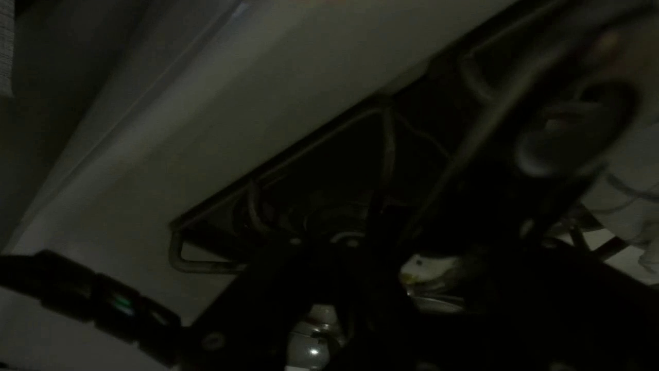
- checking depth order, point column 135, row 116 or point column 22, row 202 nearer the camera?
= point column 135, row 116
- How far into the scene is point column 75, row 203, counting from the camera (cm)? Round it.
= 26
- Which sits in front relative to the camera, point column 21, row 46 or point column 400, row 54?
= point column 400, row 54
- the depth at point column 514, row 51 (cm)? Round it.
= 17
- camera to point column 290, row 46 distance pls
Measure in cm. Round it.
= 17
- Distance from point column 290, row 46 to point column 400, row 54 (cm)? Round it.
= 5
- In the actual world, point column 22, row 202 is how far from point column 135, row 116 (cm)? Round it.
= 42
